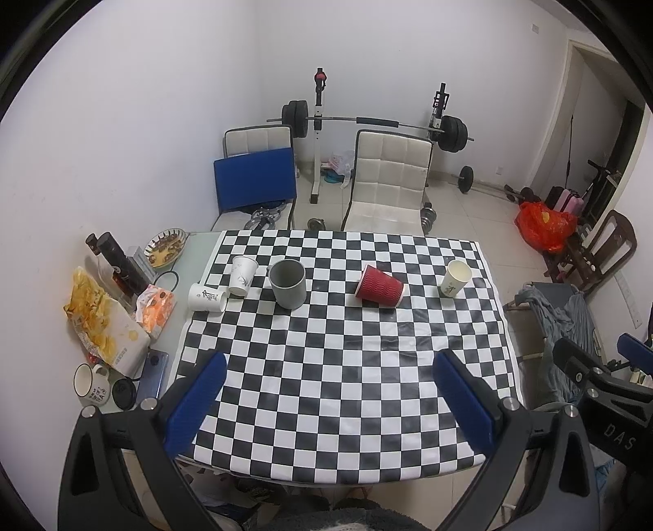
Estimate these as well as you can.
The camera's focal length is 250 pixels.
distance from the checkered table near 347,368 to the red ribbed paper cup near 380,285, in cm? 21.4
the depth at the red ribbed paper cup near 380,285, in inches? 23.8
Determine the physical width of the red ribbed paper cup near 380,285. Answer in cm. 8.3
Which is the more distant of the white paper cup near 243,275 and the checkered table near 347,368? white paper cup
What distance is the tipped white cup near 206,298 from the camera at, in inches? 23.3
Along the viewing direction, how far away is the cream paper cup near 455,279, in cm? 60.6
